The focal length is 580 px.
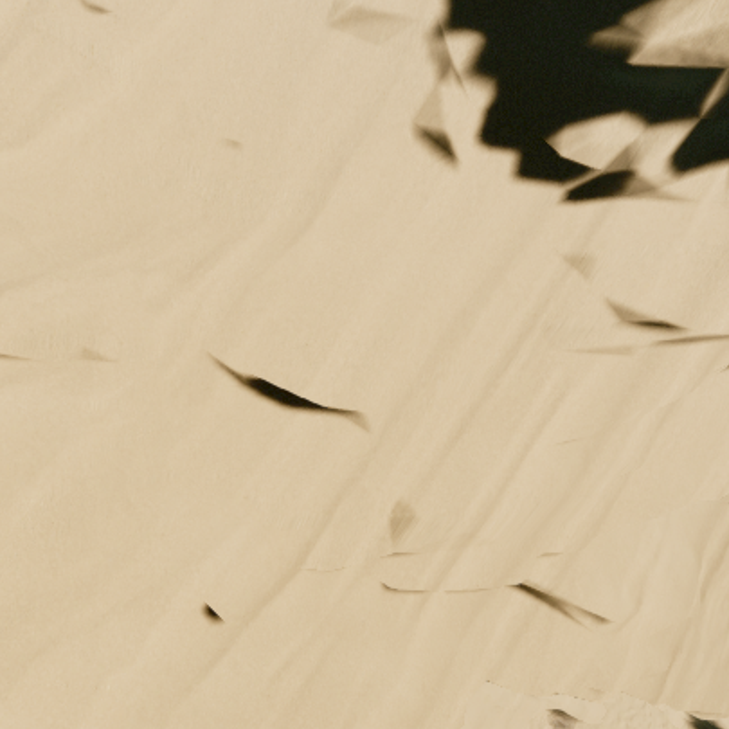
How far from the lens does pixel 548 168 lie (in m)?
7.82

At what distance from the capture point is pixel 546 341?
8086 millimetres

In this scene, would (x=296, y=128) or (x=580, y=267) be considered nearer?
(x=296, y=128)

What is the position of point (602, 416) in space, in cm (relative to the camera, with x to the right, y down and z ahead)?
(303, 71, 796)

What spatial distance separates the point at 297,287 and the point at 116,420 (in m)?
2.76

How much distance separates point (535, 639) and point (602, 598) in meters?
1.15

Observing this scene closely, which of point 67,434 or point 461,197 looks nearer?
point 67,434

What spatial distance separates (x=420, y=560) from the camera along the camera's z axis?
25.8 ft

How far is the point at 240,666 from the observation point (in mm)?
6409

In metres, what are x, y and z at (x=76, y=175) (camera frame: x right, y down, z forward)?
(-3.29, -2.14, 6.29)

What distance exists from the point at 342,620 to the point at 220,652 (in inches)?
67.8

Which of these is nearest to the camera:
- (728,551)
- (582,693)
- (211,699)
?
(211,699)

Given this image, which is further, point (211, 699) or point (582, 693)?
point (582, 693)

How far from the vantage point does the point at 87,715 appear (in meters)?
5.54

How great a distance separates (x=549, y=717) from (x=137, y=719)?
23.7 meters

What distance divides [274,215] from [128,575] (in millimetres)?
4823

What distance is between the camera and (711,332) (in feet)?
26.4

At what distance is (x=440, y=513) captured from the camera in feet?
24.0

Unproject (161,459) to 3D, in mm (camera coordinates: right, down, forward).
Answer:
(-2494, 1166, 6689)

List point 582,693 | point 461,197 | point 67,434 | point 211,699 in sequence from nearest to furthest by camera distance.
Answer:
1. point 67,434
2. point 211,699
3. point 461,197
4. point 582,693

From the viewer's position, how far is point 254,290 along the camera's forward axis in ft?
23.6

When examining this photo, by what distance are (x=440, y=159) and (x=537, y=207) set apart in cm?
140

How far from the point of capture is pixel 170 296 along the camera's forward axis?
6.73 meters
